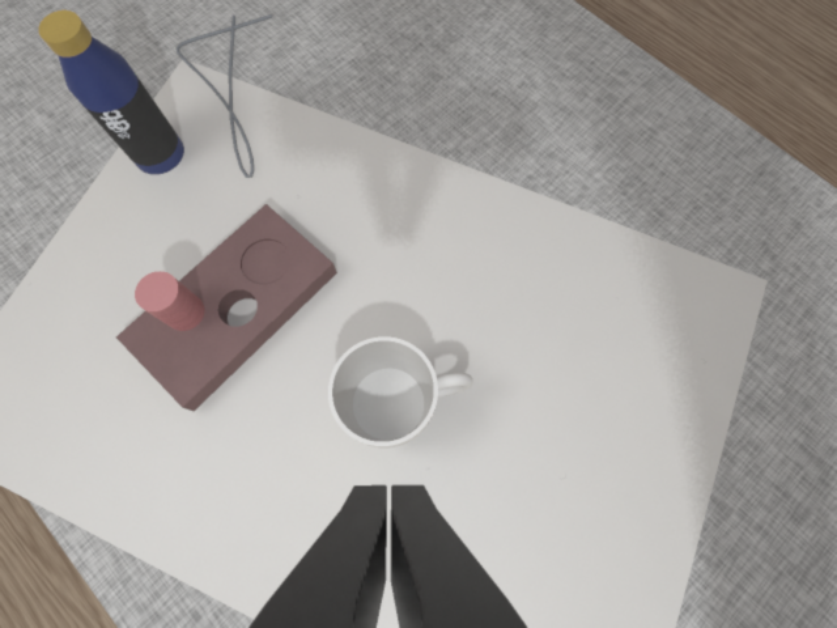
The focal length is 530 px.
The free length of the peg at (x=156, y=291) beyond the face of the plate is 5.1 cm.
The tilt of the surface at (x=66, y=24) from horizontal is 0 deg.
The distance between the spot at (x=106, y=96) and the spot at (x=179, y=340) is 20.0 cm.
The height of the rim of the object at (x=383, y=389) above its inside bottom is 6.6 cm.
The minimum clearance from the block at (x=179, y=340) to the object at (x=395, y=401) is 7.8 cm.
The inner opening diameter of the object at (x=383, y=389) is 7.3 cm.
